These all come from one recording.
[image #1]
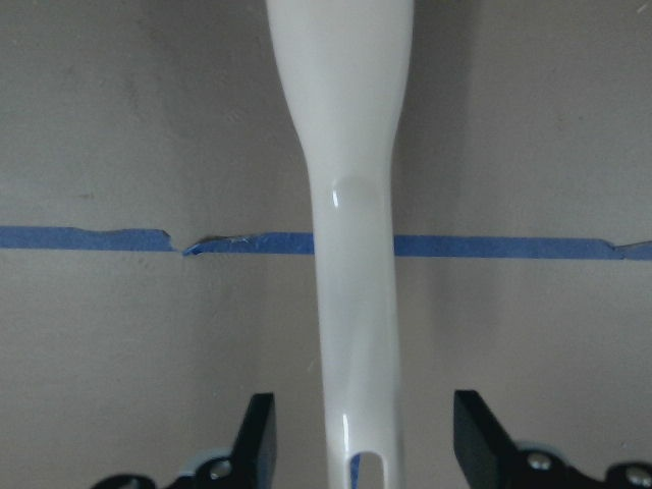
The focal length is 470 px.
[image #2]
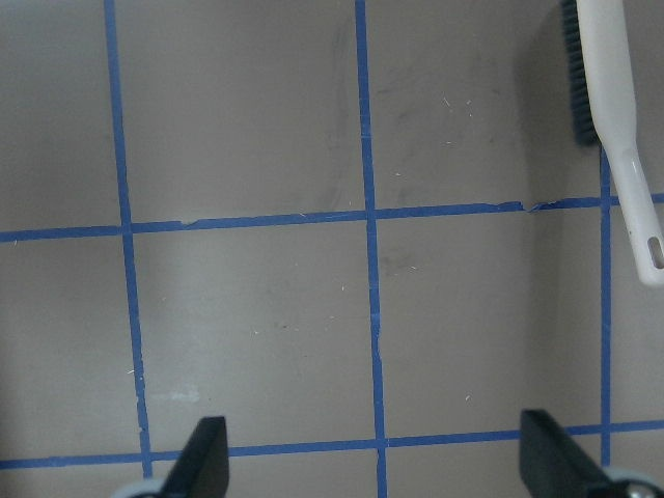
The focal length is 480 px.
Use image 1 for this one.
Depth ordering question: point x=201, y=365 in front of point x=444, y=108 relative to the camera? no
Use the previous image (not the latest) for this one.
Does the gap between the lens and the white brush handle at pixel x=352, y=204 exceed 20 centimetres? no
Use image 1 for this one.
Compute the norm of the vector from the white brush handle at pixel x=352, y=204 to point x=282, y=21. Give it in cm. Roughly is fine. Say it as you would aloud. five centimetres
